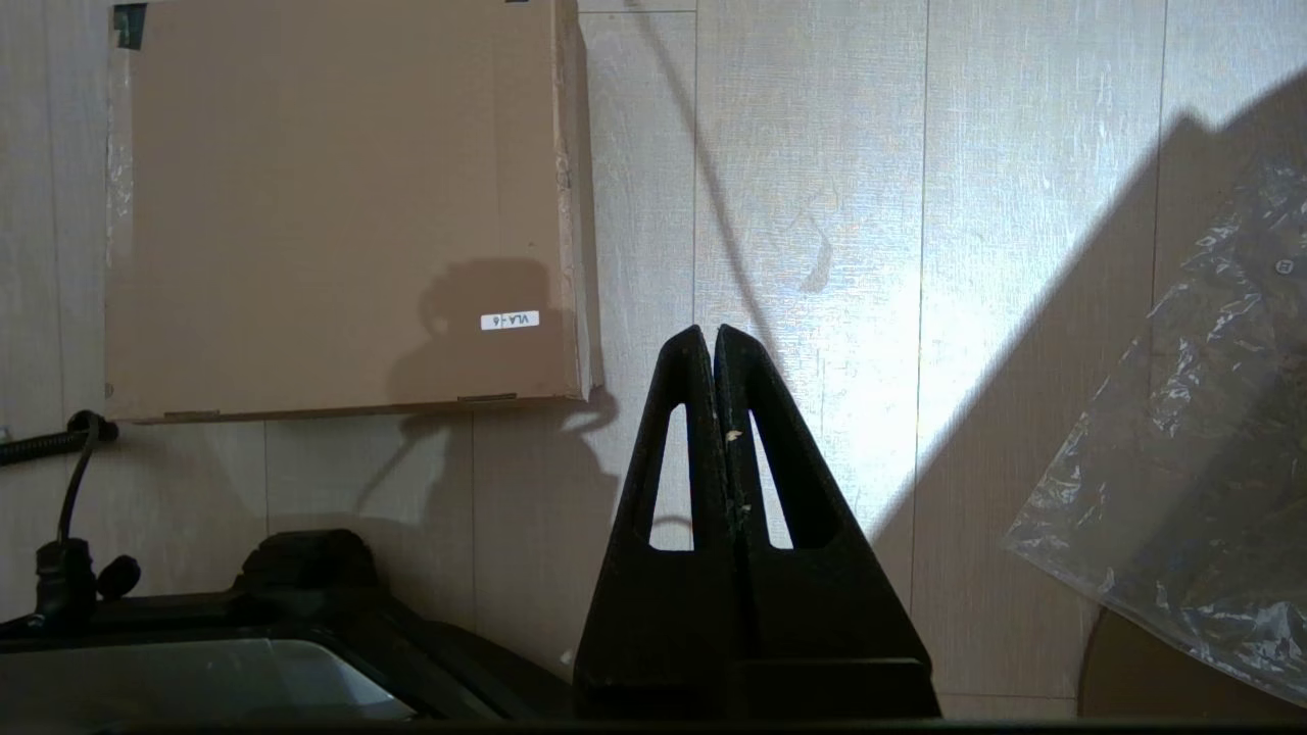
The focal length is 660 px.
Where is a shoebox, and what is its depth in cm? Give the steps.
Position in the image: (337, 203)
Edges: (131, 212), (580, 196)
Size in the image = sqrt((580 - 131)**2 + (212 - 196)**2) = 449 px
True size ~ 34.0 cm
Distance from the camera = focal length * true size / size in the image = 660 * 34.0 / 449 = 50.0 cm
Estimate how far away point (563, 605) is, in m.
0.646
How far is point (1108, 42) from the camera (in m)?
0.659
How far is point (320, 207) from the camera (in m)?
0.496
